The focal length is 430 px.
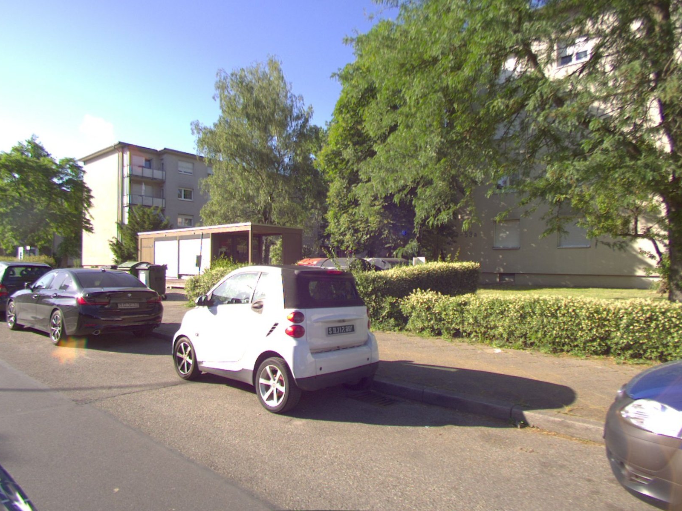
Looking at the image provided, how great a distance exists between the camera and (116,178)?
39320mm

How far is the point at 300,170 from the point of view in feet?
91.7

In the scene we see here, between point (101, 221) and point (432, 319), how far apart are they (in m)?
41.7

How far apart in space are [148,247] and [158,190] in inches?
719

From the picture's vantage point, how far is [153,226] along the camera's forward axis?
2849cm

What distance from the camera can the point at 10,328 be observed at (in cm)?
937

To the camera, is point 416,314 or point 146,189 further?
point 146,189

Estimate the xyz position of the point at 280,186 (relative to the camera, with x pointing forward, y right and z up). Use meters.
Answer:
(26.73, -3.86, 4.25)

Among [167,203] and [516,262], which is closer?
[516,262]

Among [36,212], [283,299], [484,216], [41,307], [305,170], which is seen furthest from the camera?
[36,212]

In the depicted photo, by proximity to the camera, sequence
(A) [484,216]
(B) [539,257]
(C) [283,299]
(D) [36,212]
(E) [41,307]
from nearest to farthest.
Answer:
(C) [283,299] < (E) [41,307] < (B) [539,257] < (A) [484,216] < (D) [36,212]

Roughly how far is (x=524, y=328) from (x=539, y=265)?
15.0m

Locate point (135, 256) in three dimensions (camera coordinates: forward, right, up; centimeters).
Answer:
(2691, -1324, -9)

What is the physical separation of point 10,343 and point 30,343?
354mm

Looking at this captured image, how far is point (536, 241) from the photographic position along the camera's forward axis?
2094 cm

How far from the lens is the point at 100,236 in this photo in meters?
41.2

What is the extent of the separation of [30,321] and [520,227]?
20252 millimetres

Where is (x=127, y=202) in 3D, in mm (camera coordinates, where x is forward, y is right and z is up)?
(38086, -19519, 4671)

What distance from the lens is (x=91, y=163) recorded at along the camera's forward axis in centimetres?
4299

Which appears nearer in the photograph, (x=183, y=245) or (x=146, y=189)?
(x=183, y=245)

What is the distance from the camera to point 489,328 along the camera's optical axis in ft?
25.4

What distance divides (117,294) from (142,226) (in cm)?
2319

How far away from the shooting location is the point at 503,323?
295 inches
